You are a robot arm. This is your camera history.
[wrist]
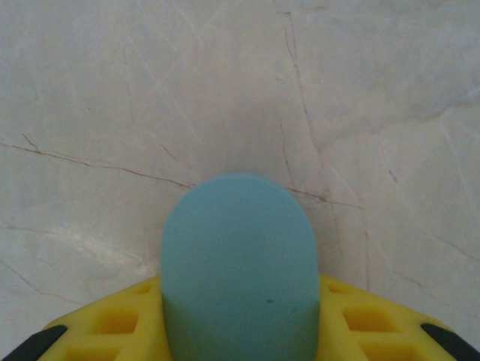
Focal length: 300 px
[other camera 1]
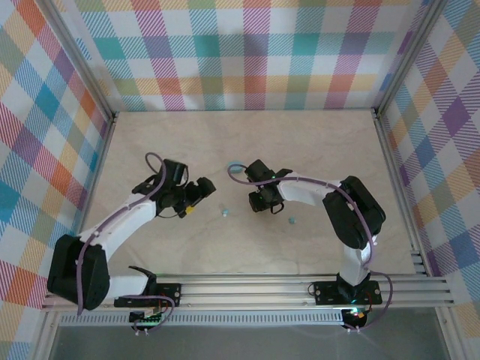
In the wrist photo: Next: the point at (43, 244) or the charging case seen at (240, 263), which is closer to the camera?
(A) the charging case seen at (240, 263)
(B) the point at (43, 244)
A
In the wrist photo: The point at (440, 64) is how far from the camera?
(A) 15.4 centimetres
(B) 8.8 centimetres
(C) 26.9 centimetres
B
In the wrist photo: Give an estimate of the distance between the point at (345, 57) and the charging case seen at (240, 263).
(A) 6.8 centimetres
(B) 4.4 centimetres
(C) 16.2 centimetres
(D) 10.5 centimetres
A
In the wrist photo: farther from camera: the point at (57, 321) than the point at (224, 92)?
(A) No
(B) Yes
A
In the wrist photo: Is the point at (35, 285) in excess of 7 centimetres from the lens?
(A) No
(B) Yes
B
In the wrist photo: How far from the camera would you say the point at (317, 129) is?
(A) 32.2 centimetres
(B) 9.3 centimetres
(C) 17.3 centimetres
B
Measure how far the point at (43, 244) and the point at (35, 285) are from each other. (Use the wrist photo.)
1.6 centimetres
